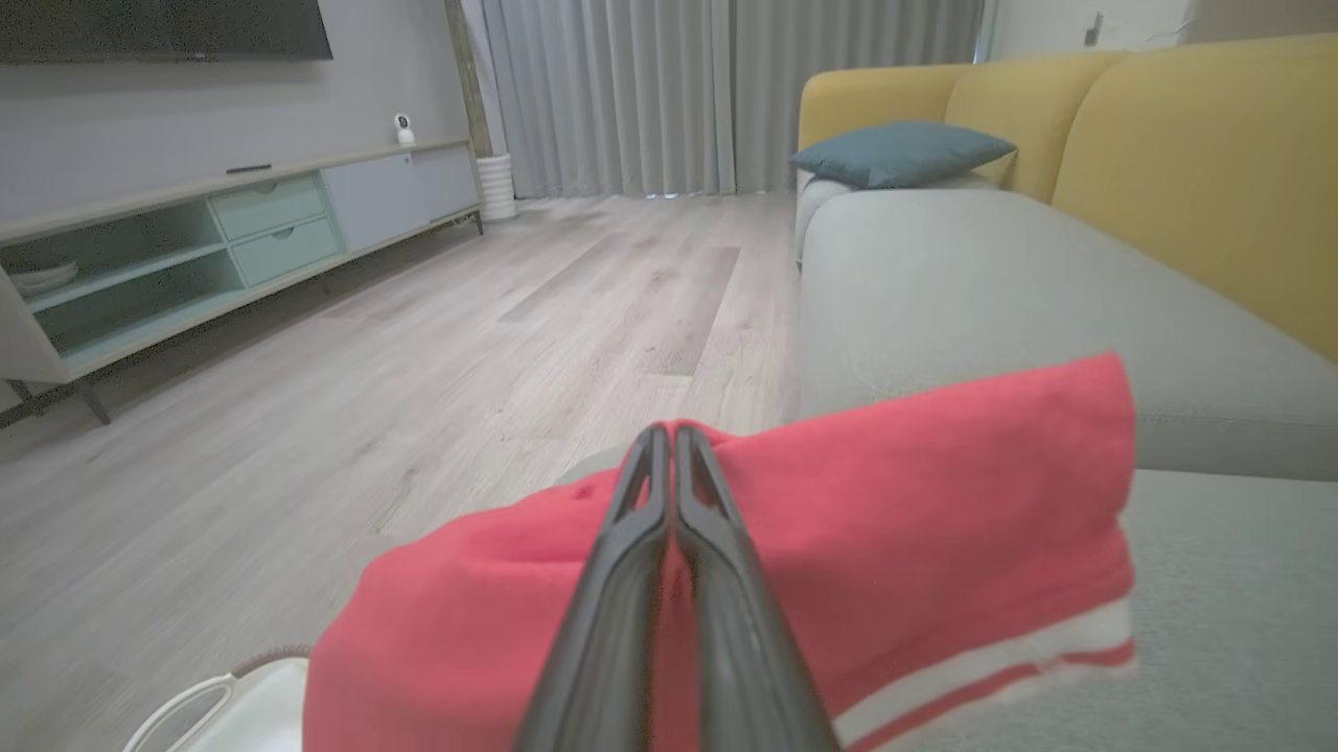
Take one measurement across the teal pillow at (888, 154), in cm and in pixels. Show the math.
Physical span ≈ 64.8 cm
Edges: (791, 158), (1014, 150)
Span in the image = √((1014 - 791)² + (158 - 150)²) = 223 px
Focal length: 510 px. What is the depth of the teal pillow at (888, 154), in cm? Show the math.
Depth = focal length × physical span / span in the image = 510 × 64.8 / 223 = 148.2 cm
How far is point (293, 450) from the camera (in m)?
1.121
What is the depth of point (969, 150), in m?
1.432
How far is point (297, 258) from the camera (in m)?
1.804
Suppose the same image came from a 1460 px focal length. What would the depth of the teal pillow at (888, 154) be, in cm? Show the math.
Depth = focal length × physical span / span in the image = 1460 × 64.8 / 223 = 424.3 cm
